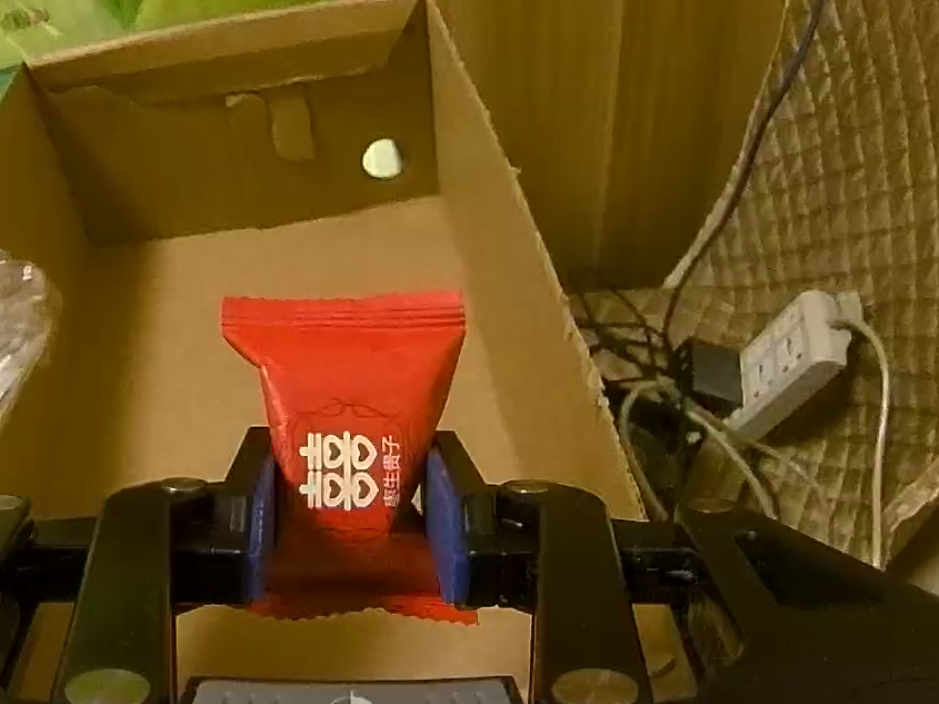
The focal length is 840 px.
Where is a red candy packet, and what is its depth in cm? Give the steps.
Location: (355, 377)
Opposite edges: (342, 299), (352, 609)
Size in pixels = √((352 - 342)² + (609 - 299)²) = 310 px
Physical size ≈ 5.4 cm
Distance from the camera = focal length × physical size / size in pixels = 840 × 5.4 / 310 = 14.6 cm
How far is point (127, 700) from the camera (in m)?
0.06
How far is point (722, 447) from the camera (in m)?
0.64
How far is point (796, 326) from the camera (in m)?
0.61
